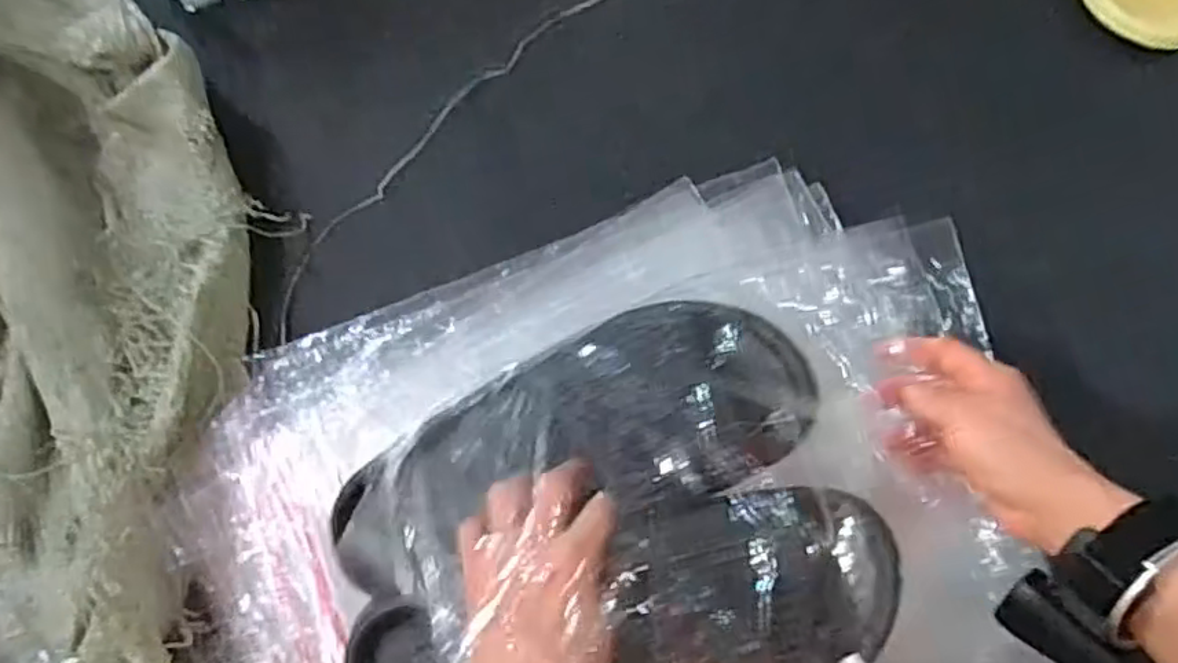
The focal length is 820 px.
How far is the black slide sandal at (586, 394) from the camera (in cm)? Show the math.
Edges: (330, 523), (809, 364)
Physical span: about 26.8 cm
Span in the image = sqrt((809 - 330)^2 + (523 - 364)^2) = 505 px
Distance from the camera = focal length * physical span / span in the image = 820 * 26.8 / 505 = 43.5 cm
